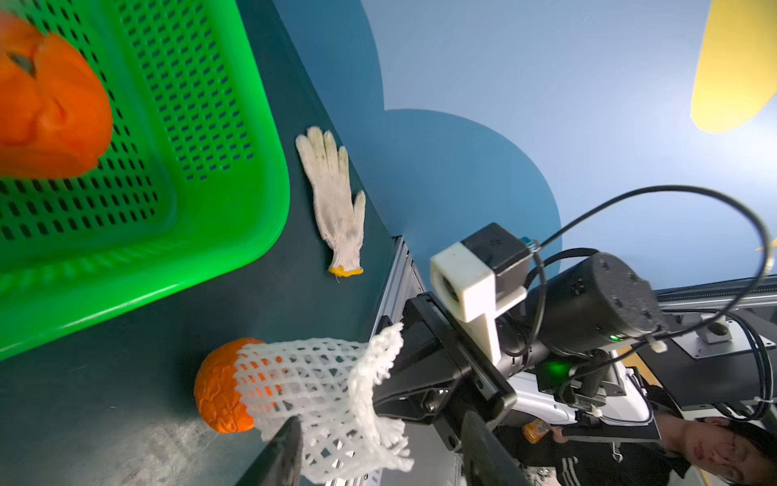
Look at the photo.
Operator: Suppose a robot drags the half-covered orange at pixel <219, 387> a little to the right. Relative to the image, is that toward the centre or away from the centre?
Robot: Toward the centre.
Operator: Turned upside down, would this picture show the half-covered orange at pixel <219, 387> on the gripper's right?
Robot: Yes.
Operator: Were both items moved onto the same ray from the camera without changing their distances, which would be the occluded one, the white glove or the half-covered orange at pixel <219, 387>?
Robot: The white glove.
